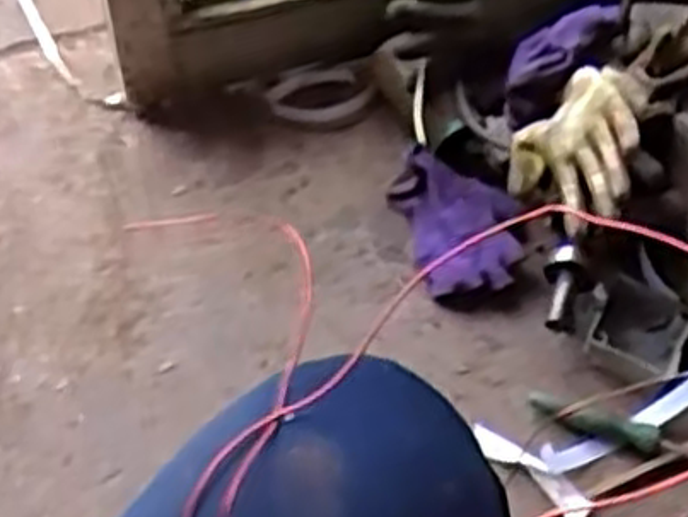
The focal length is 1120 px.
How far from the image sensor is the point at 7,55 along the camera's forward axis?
1028mm

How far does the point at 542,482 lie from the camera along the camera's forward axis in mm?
840

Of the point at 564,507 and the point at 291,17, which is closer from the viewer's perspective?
the point at 564,507

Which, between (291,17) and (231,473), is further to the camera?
(291,17)

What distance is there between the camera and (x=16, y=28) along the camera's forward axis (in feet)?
3.41

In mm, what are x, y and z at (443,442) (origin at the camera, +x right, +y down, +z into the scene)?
(33, 61, 374)

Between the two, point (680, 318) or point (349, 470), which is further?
point (680, 318)

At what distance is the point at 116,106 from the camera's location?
1.00 meters

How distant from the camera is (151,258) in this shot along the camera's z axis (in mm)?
935

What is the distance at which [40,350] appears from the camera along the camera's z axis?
2.923ft

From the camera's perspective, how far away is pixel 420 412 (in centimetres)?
37.7

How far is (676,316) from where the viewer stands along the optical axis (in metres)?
0.90

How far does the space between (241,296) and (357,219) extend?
0.13 m

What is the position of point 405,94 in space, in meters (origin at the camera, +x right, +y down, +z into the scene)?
(0.053, -0.141, 0.957)

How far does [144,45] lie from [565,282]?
40.3cm

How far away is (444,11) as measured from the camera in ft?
3.04

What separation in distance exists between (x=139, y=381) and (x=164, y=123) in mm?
250

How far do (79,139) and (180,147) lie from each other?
9.0 centimetres

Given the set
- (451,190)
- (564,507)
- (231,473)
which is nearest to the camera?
(231,473)

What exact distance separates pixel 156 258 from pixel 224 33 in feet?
0.66

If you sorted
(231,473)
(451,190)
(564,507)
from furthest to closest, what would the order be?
(451,190) → (564,507) → (231,473)

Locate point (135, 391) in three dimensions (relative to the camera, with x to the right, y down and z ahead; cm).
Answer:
(-16.3, 10.4, 88.3)

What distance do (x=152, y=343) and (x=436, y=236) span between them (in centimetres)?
24.4
